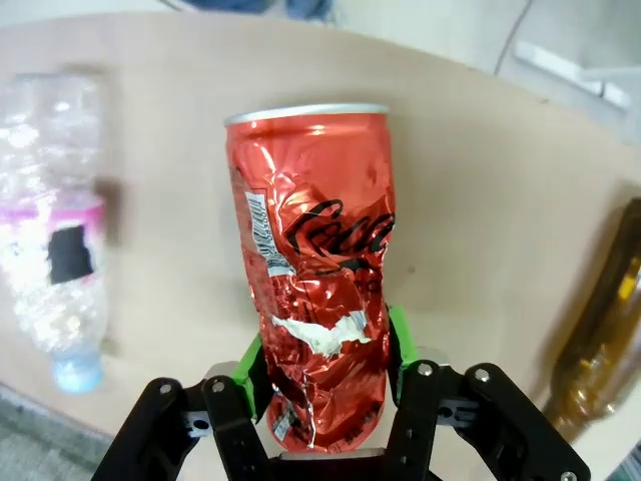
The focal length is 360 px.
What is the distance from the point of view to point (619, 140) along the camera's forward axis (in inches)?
5.29

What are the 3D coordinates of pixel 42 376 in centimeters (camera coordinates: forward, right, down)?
(22.0, -22.4, 10.3)

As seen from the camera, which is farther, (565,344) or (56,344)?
(565,344)

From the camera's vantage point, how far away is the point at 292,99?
142 millimetres

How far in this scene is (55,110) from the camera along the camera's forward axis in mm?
147

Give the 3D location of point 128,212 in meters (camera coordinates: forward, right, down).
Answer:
(0.166, -0.096, -0.018)

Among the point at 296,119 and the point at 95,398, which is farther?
the point at 95,398

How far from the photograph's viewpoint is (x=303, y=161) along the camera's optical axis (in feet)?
0.305

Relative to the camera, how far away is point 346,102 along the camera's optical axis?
0.467 ft

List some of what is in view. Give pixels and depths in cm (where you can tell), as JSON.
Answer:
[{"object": "brown glass bottle", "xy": [601, 332]}, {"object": "clear plastic bottle", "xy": [55, 261]}, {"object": "crumpled red metal can", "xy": [318, 272], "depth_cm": 10.3}]

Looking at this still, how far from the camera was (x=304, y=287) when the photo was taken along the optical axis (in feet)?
0.342

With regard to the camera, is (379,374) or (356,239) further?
(379,374)

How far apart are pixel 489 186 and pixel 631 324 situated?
0.343 feet

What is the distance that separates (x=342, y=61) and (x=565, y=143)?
10.9 centimetres

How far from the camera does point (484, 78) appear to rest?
13.4cm

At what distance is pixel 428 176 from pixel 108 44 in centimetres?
16.3

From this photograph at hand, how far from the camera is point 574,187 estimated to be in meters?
0.146

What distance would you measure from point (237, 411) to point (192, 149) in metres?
0.113
